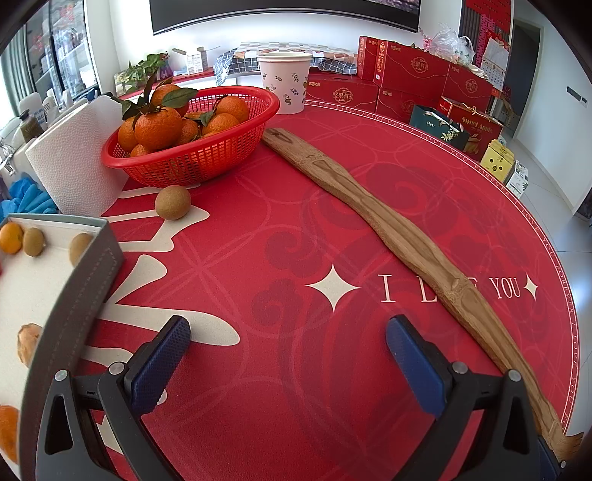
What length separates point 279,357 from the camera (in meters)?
0.101

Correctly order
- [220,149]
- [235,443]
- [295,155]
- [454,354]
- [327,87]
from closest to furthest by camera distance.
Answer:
1. [235,443]
2. [454,354]
3. [220,149]
4. [295,155]
5. [327,87]

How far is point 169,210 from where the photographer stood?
0.140m

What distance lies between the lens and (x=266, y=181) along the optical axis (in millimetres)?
181

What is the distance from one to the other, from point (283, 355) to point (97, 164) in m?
0.208

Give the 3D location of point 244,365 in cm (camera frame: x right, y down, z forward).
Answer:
(-2.4, 5.9, 9.7)

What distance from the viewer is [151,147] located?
14.8 centimetres

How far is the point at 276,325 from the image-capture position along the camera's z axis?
0.111 metres

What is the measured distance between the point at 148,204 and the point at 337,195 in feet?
0.505

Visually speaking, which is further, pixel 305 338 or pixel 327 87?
pixel 327 87

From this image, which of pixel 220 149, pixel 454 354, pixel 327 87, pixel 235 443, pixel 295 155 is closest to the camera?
pixel 235 443

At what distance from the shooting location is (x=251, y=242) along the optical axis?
14.3 centimetres

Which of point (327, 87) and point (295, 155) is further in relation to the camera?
point (327, 87)

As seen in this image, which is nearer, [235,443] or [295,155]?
[235,443]

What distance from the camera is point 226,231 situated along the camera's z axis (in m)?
0.148

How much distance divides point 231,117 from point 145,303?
168 mm

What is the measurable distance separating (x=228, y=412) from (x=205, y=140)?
15.1cm

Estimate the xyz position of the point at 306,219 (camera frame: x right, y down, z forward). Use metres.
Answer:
(0.007, -0.014, 0.156)

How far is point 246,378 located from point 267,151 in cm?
19.0

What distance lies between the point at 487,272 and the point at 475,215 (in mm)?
66

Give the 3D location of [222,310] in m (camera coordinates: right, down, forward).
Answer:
(-0.039, 0.037, 0.115)

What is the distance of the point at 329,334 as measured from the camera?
0.357 feet

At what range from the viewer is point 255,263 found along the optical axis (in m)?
0.134
